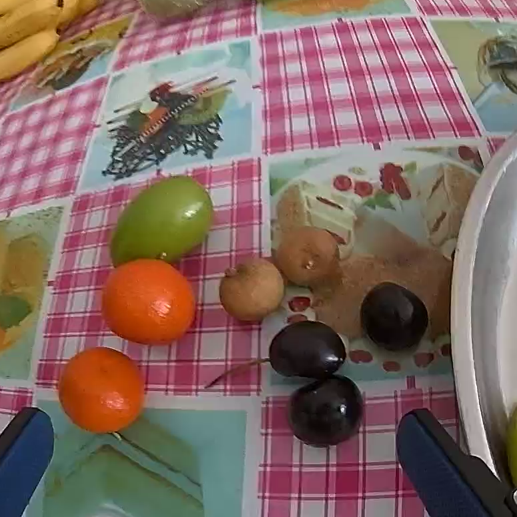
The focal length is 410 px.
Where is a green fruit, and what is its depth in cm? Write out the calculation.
Pixel: (166, 220)
Endpoints: (116, 223), (212, 215)
Size in the image = √((212 − 116)² + (223 − 215)²) = 96 px
Physical size ≈ 4.5 cm
Depth = focal length × physical size ÷ size in the image = 410 × 4.5 ÷ 96 = 19.2 cm
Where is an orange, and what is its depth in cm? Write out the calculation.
Pixel: (148, 301)
Endpoints: (102, 301), (194, 301)
Size in the image = 194 − 102 = 92 px
Physical size ≈ 3.9 cm
Depth = focal length × physical size ÷ size in the image = 410 × 3.9 ÷ 92 = 17.4 cm
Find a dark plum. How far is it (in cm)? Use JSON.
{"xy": [392, 313], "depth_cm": 14.1}
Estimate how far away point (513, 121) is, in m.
0.173
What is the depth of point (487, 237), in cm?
13.4
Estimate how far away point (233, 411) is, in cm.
16.7
